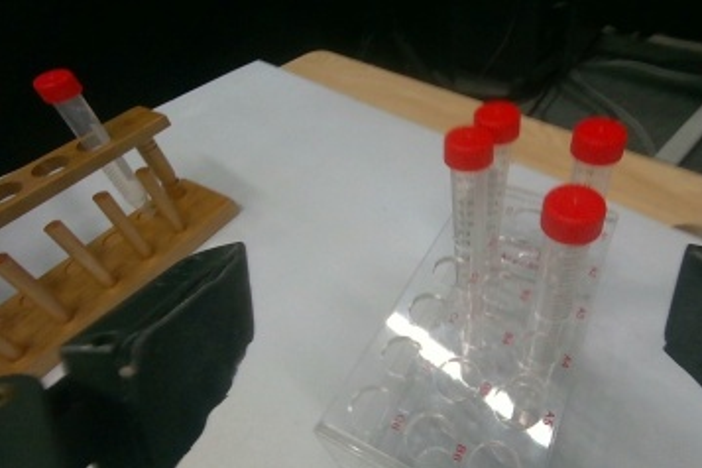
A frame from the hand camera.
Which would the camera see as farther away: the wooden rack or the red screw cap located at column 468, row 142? the wooden rack
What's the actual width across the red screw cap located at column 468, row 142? 0.8 in
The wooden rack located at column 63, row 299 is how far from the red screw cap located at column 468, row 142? 11.6 in
